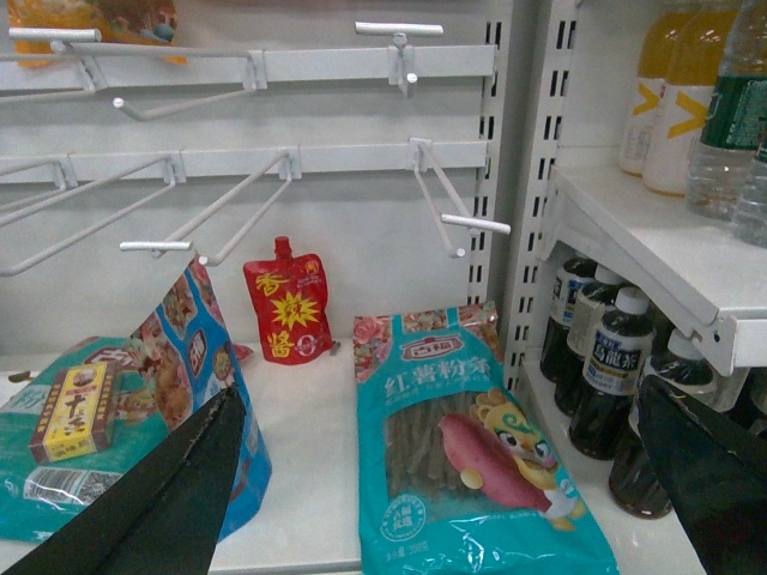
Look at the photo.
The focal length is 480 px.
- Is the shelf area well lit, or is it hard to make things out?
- It's well lit, so the products on the shelves are easy to make out.
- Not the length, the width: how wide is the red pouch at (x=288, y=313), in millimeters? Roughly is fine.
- 95 millimetres.
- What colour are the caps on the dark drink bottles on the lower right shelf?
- The caps are white.
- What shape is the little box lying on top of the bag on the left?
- It's a flat rectangular box.
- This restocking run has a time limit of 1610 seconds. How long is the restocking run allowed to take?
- 1610 seconds
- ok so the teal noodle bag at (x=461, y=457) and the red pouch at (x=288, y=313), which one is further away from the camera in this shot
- The red pouch.
